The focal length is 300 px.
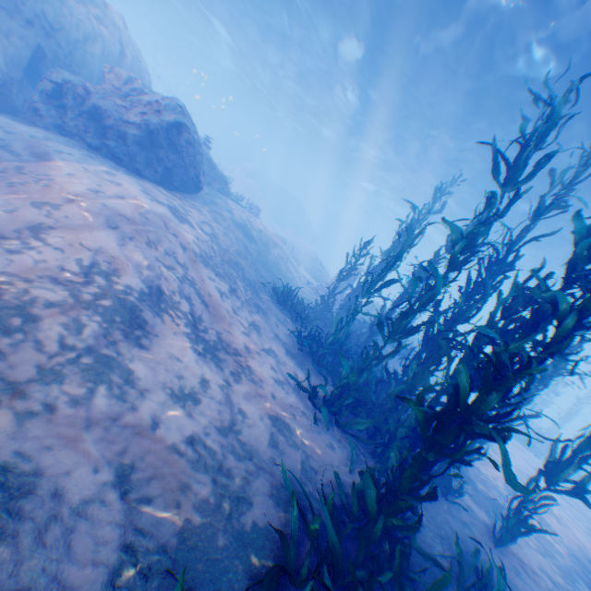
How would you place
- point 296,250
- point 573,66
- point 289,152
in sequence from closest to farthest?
point 573,66 < point 296,250 < point 289,152

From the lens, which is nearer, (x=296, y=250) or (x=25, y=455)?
(x=25, y=455)

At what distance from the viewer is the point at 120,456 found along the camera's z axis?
2.69 m

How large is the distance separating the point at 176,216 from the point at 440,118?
17.5 m

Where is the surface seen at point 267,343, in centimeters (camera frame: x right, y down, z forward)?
(-66, 113, 690)

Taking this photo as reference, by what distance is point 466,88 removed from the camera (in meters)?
14.3

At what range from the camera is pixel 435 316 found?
5438 millimetres

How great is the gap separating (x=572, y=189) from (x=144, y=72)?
61.5 feet

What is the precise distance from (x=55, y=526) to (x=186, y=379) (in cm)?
205

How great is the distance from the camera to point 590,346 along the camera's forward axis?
125ft

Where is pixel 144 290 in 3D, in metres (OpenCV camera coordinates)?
(-2.39, -0.08, 4.68)

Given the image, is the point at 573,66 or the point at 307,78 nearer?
the point at 573,66

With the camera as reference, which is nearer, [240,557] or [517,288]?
[240,557]

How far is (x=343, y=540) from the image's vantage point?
319cm

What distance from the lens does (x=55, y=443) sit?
96.2 inches

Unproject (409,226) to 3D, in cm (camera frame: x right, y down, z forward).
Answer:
(283, -171, 734)

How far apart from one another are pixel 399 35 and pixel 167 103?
1184 cm

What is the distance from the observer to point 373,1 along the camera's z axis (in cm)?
1337

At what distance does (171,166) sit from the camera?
1050cm

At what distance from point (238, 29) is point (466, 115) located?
20.2 metres

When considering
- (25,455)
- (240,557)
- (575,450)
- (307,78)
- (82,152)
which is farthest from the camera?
(307,78)

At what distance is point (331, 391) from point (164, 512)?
3.98 metres

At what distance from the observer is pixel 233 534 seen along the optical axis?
2.72 m
